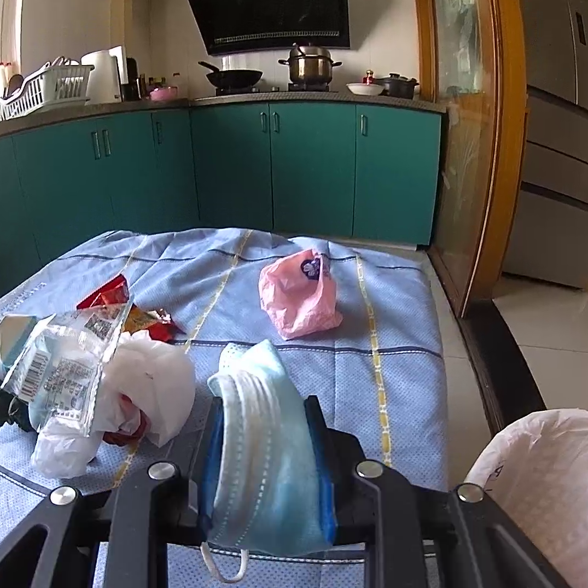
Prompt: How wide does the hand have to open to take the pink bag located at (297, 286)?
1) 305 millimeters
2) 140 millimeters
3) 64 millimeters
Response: 3

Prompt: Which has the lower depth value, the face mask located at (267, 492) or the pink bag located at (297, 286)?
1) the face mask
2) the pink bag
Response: 1

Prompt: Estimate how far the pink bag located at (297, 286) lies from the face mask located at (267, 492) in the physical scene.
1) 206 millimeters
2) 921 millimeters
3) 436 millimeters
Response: 1

